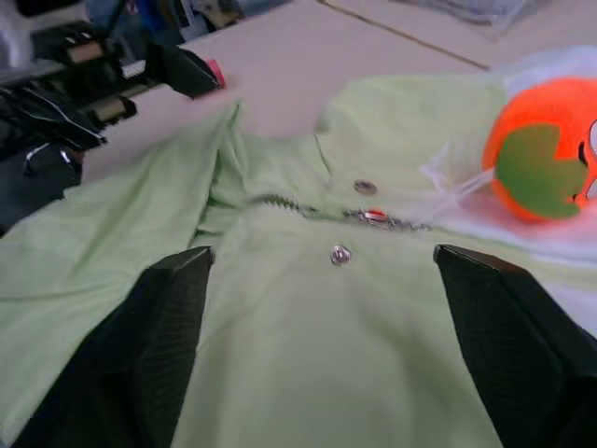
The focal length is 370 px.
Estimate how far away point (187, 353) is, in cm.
7.9
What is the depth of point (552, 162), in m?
0.16
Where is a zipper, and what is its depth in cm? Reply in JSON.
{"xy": [376, 218], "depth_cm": 20.7}
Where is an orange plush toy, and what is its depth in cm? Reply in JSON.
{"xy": [539, 153], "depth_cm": 15.9}
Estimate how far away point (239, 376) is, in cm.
14.4
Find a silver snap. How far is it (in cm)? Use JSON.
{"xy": [366, 187], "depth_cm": 22.9}
